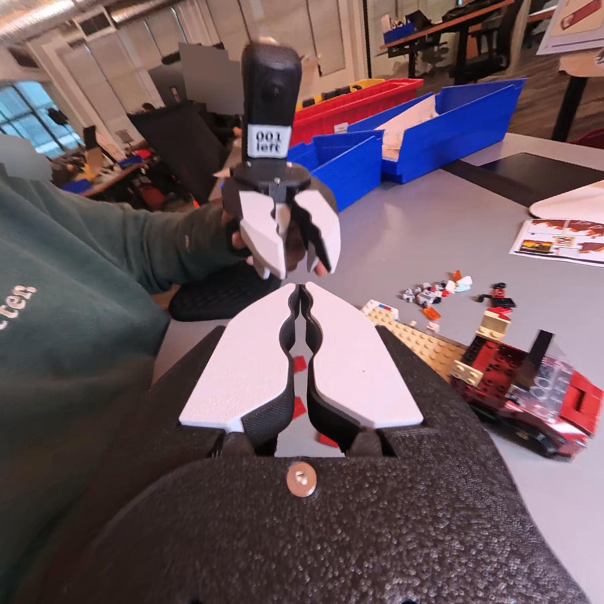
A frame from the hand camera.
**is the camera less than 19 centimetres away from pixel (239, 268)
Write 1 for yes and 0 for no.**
0

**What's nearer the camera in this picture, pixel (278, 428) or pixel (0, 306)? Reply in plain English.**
Closer: pixel (278, 428)

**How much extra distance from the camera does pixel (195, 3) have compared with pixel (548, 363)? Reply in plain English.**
442.6 centimetres.

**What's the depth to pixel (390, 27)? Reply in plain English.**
Approximately 282.1 centimetres.

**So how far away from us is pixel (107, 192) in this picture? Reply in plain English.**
I'd estimate 312.1 centimetres.

